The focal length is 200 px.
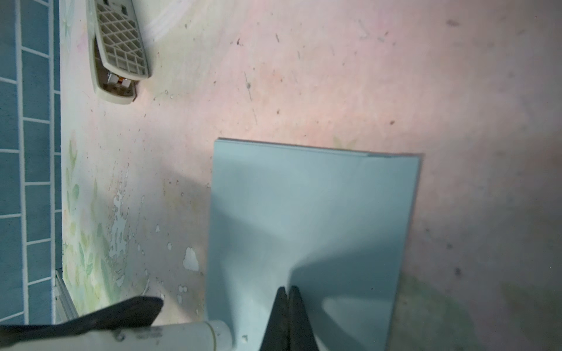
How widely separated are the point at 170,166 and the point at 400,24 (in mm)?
169

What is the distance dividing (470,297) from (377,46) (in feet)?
0.285

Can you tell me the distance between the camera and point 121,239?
23.1 centimetres

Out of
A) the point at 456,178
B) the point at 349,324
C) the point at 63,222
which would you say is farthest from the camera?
the point at 63,222

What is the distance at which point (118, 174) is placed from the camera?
0.228m

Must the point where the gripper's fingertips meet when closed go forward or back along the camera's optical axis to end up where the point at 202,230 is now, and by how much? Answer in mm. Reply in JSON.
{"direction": "forward", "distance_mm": 47}

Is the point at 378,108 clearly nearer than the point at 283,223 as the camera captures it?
Yes

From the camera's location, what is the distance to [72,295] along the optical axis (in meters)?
0.395

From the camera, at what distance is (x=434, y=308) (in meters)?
0.068

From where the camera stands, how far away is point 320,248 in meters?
0.090

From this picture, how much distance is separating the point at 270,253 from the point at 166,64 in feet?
0.536

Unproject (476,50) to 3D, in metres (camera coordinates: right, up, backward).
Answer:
(0.058, 0.038, -0.060)

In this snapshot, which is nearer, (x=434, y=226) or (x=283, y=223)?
(x=434, y=226)

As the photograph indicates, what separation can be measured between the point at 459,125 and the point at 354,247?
0.053m

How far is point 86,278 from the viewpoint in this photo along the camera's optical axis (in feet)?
1.071

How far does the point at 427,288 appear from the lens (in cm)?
6.9

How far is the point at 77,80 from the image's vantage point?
315 mm

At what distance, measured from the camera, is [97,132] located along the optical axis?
0.268 metres

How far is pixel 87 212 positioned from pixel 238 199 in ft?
1.127

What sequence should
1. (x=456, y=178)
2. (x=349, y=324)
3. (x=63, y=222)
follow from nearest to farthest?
(x=456, y=178) → (x=349, y=324) → (x=63, y=222)

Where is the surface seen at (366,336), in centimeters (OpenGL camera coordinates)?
(3.2, -5.8, -8.0)

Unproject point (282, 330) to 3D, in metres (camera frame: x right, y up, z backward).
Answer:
(-0.001, -0.047, -0.068)

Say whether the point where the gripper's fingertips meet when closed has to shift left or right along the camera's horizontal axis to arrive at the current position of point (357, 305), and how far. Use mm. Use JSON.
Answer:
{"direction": "right", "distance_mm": 31}

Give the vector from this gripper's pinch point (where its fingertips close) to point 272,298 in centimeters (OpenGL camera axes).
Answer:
(-0.6, -0.7, -1.2)

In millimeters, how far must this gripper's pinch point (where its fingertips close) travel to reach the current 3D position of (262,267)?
20

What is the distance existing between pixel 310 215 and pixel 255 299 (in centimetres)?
6.0

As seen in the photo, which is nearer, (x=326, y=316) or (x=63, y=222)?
(x=326, y=316)
